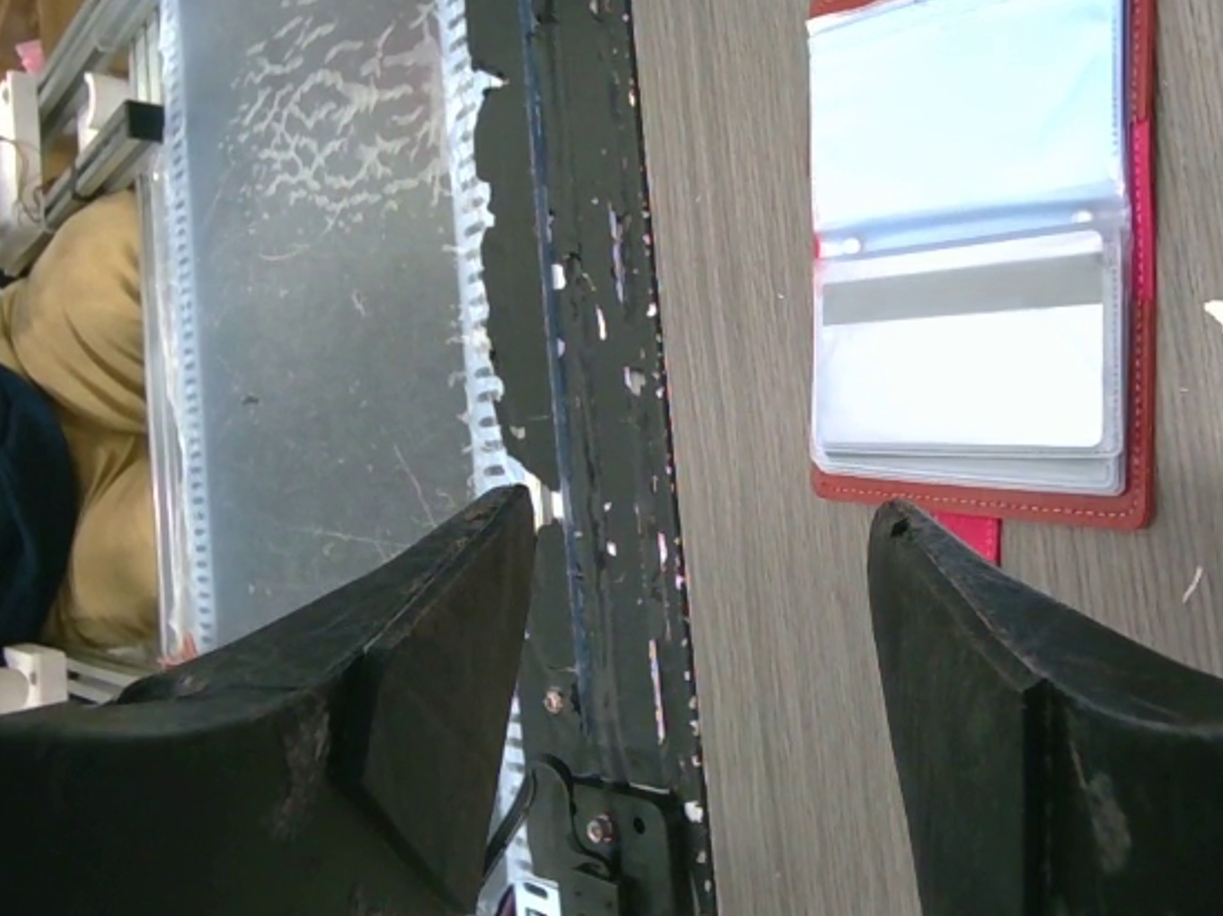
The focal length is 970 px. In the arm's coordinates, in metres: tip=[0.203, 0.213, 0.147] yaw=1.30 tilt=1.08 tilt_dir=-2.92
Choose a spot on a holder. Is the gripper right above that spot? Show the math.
Holder: pixel (963, 347)
Going straight down, the gripper lands at: (1033, 479)
Error right in the image ~ -0.019 m
Error up in the image ~ 0.035 m
Image right, in the arm's axes = (cos(yaw), sin(yaw)) = (cos(1.30), sin(1.30)) = (0.267, 0.964)
Image up, in the arm's axes = (-sin(yaw), cos(yaw)) = (-0.964, 0.267)
Move = error right * image right + error up * image up = -0.019 * (0.267, 0.964) + 0.035 * (-0.964, 0.267) = (-0.039, -0.009) m
Goal = tip + move = (0.203, 0.213) + (-0.039, -0.009) = (0.164, 0.204) m
Length of the move = sqrt((-0.039)**2 + (-0.009)**2) = 0.040 m
Lined up (within 0.02 m)? 0.040 >= 0.02, so no
